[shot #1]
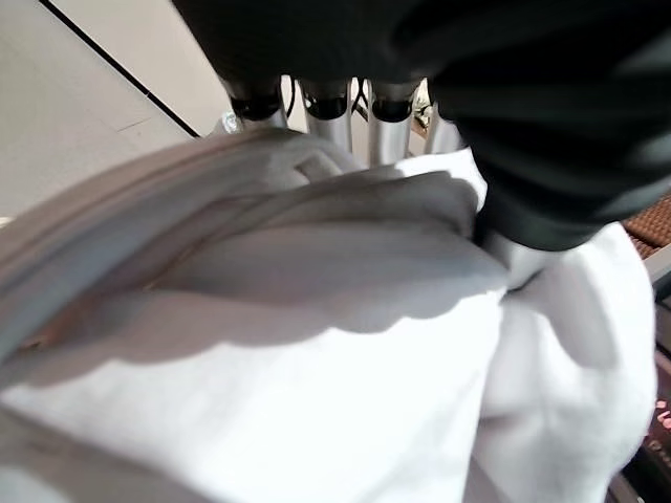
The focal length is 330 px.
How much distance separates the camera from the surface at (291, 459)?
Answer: 7.1 centimetres.
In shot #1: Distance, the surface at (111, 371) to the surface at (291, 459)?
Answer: 4.3 centimetres.
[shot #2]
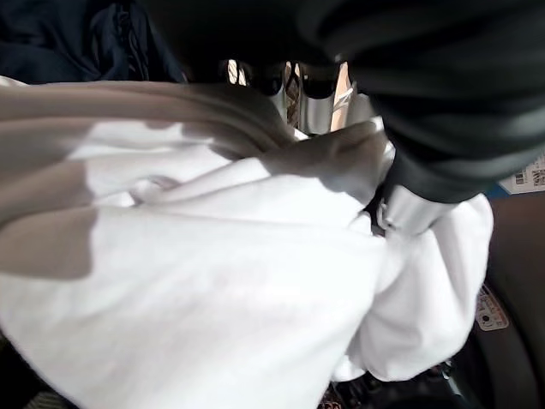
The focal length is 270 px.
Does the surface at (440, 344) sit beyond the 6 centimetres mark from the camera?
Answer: Yes.
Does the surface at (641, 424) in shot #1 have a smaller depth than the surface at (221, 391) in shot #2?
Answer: No.
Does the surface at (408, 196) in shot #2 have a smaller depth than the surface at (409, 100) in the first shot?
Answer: Yes.
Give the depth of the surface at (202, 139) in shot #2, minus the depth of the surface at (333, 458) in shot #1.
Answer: 2.5 centimetres.
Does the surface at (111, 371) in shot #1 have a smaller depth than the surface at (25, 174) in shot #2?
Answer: Yes.
